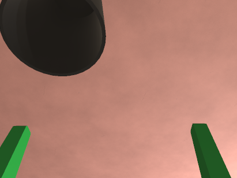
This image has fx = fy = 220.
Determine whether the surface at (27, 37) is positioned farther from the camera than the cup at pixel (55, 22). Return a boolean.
False
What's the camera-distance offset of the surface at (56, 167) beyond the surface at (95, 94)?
Approx. 129 millimetres.
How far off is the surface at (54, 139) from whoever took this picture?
Approx. 423 millimetres.
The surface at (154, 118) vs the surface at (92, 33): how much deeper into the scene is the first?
Approx. 157 millimetres.
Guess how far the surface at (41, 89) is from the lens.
Approx. 349 millimetres.
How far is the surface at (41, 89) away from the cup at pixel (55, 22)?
Approx. 136 millimetres.
